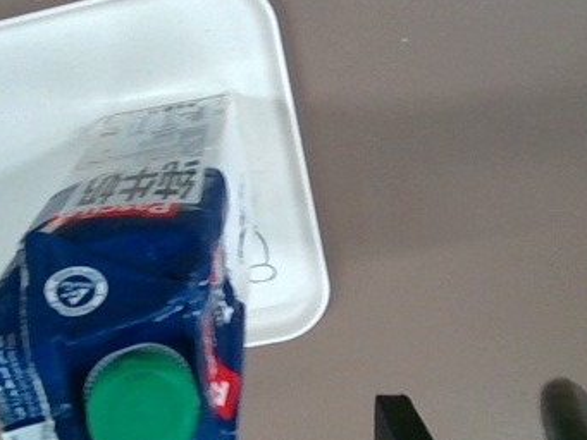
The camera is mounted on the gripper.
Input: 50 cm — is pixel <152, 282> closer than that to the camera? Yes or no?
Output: Yes.
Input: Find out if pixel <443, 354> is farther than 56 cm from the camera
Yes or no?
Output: No.
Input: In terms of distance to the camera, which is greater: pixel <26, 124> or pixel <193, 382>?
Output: Pixel <26, 124>.
